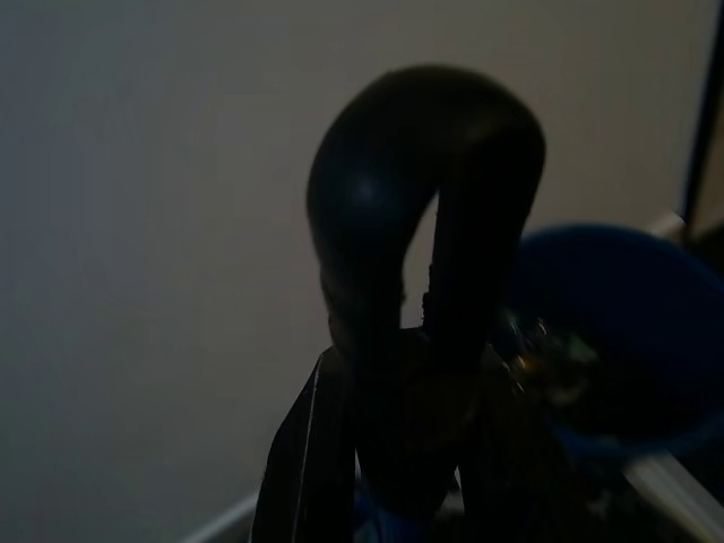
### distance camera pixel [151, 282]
About 0.385 m

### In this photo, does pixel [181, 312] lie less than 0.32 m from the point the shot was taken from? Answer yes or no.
No

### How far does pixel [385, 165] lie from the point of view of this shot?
About 0.061 m

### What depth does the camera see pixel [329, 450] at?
About 0.069 m

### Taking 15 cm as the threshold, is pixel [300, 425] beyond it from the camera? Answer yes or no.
No

